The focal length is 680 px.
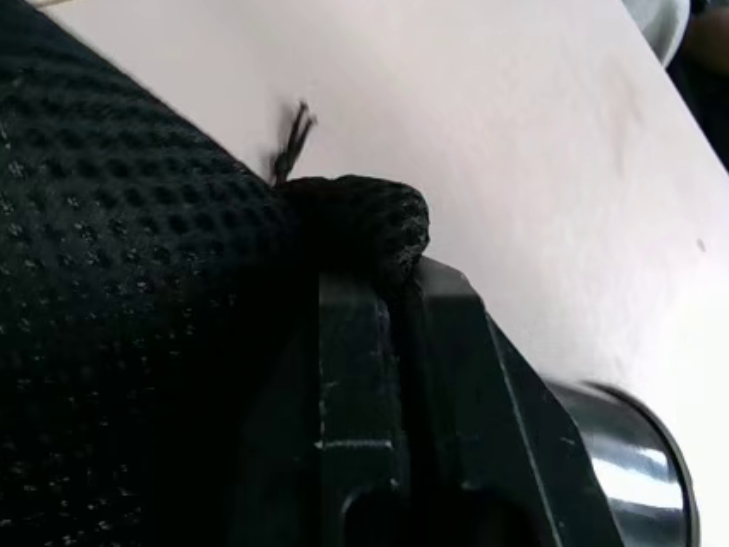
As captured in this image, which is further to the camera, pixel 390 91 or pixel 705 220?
pixel 705 220

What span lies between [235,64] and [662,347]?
0.286 metres

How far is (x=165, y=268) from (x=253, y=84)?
0.164 m

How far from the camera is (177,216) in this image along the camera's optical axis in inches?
3.18

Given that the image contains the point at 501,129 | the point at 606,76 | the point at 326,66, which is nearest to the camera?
the point at 326,66

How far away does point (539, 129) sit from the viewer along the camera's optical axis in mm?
374

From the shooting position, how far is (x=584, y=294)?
1.124 feet

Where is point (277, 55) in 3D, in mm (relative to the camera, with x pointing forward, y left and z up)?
(243, 32, 80)

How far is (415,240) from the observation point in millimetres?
80

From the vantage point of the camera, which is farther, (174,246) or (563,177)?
(563,177)

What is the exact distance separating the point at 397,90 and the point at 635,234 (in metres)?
0.203

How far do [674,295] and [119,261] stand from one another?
41.2cm

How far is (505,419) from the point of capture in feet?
0.208

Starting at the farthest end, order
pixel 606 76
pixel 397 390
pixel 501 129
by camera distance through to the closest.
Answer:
pixel 606 76 > pixel 501 129 > pixel 397 390

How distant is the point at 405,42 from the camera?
12.18 inches

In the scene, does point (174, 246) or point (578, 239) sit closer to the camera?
point (174, 246)

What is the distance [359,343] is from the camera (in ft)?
0.222

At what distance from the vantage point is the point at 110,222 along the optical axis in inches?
3.02

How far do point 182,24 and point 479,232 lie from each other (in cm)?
14.9

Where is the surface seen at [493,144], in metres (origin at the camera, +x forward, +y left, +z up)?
(0.331, -0.062, 0.063)

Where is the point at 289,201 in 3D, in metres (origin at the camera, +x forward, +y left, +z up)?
(0.087, 0.010, 0.009)

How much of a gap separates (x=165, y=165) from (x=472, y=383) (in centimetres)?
4.6

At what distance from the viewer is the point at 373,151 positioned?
26.4 cm
